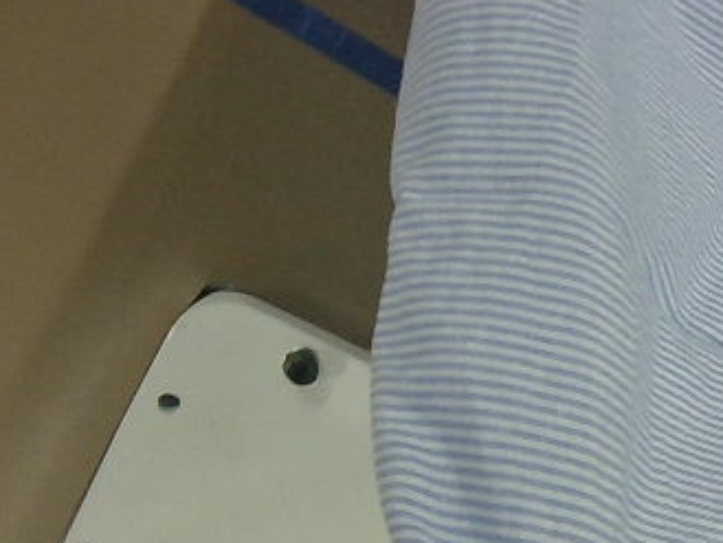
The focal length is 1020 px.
**Estimate, in the real 3D scene, the distance from pixel [583, 352] to pixel [170, 515].
A. 10 cm B. 21 cm**
B.

**Tell which is farther away: pixel [267, 440] or pixel [583, 352].
A. pixel [267, 440] B. pixel [583, 352]**
A.

**Range to pixel [170, 515]?
A. 53 cm B. 33 cm**
B.

**From where this photo was taken, how far away is pixel [73, 508]?
A. 33 cm B. 55 cm C. 20 cm D. 91 cm**
A.

**From the camera, how far is pixel [519, 469]?
A. 31 cm B. 15 cm**
B.

